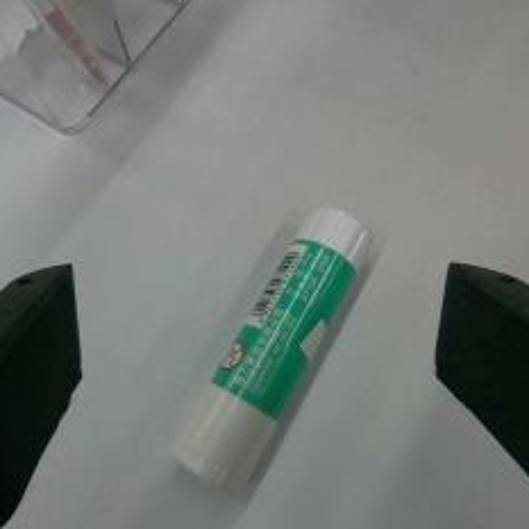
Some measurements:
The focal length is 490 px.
0.04m of clearance, enough for the glue stick seen at [232, 423]?
A) No
B) Yes
B) Yes
Estimate the physical length of the glue stick seen at [232, 423] from the picture.
A) 0.176m
B) 0.095m
B) 0.095m
Estimate how far the organiser seen at [55, 39] lies from the glue stick seen at [232, 423] in the physical scene.
A) 0.313m
B) 0.149m
B) 0.149m
The organiser seen at [55, 39] vs the glue stick seen at [232, 423], which is nearer the lens?
A) the glue stick
B) the organiser
A) the glue stick
